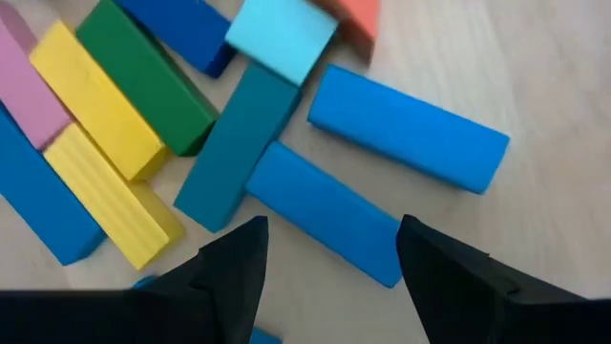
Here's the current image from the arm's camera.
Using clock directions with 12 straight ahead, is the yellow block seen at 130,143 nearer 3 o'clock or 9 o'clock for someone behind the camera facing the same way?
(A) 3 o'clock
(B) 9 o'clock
(B) 9 o'clock
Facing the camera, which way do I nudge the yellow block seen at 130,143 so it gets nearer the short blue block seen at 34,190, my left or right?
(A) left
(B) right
(B) right
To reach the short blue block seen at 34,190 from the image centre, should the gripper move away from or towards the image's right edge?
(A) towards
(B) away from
(B) away from
